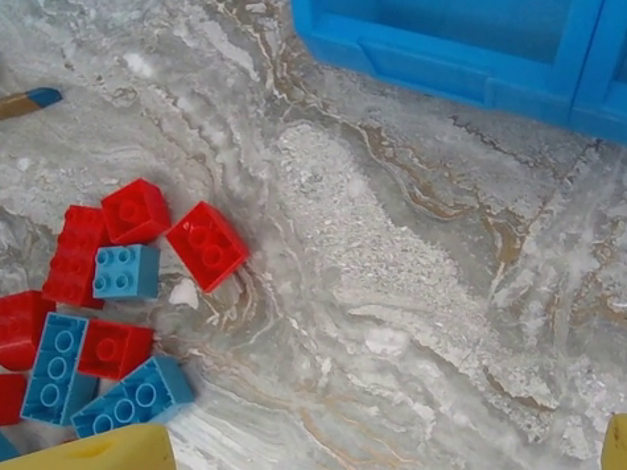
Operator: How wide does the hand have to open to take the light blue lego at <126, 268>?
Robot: 4 cm
